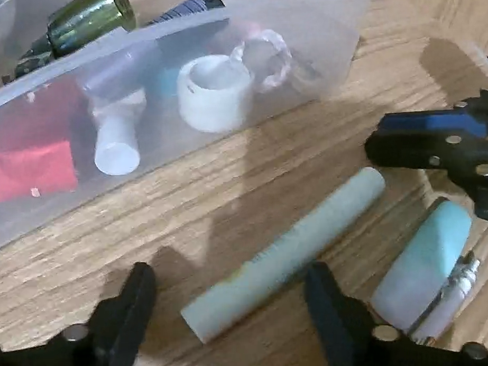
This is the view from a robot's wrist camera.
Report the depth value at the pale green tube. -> 11.1 cm.
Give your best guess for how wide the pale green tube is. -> 1.5 cm.
